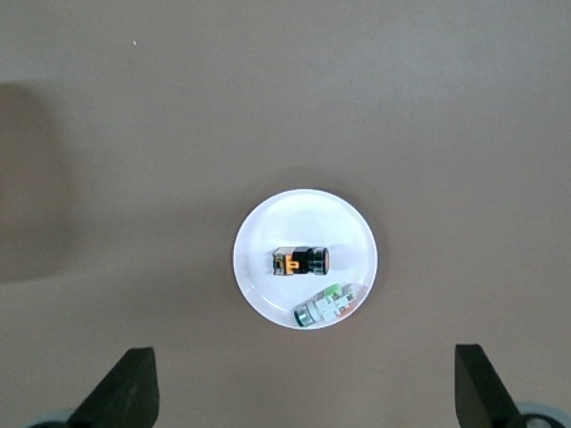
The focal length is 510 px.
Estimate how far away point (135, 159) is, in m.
0.648
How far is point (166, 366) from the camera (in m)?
0.677
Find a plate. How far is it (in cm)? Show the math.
Pixel: (311, 218)
Edges: (233, 259), (376, 259)
Size in the image = 376 - 233 = 143 px
Real size: about 18.4 cm
Depth = focal length * real size / size in the image = 510 * 18.4 / 143 = 65.6 cm
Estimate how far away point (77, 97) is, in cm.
64.0
